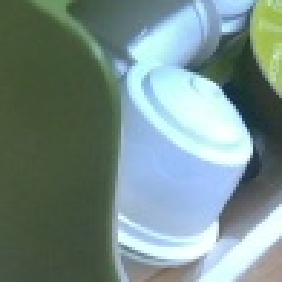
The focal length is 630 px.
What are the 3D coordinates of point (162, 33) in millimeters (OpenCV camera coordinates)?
(5, -28, 175)

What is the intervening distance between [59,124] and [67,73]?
13 millimetres

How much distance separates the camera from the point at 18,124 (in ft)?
0.42

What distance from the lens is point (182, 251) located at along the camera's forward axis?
16.1 centimetres

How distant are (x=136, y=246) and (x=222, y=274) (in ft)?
0.07

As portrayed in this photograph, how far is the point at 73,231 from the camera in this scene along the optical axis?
0.13 meters

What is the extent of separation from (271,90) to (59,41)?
0.10 m

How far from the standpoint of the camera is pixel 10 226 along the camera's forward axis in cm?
15.6

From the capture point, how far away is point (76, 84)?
0.11 metres

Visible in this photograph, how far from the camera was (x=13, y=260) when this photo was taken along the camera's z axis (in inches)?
6.57

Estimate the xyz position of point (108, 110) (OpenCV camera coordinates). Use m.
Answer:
(-0.006, -0.005, 0.106)

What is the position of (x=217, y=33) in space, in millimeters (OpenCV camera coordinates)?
(21, -30, 190)

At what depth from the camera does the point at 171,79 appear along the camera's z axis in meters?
0.16

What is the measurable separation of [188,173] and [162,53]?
0.130 feet

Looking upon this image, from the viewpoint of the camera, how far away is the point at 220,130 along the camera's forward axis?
0.15m

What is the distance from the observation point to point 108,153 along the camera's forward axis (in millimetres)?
111
